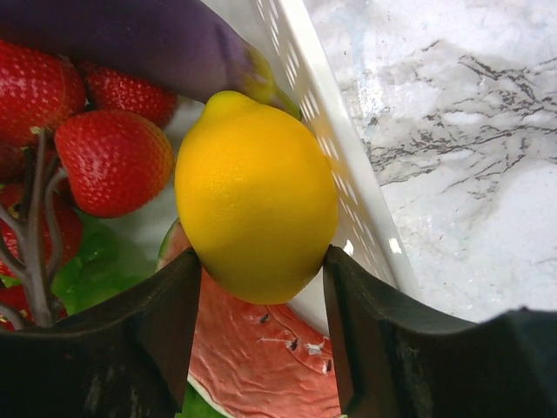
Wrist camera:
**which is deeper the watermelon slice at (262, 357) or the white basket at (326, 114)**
watermelon slice

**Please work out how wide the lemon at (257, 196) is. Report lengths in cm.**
6.2

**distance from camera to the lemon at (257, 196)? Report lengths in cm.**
11.3

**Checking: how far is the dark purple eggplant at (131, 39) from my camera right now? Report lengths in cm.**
10.6

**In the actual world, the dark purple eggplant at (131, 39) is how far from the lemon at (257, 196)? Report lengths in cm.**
6.3

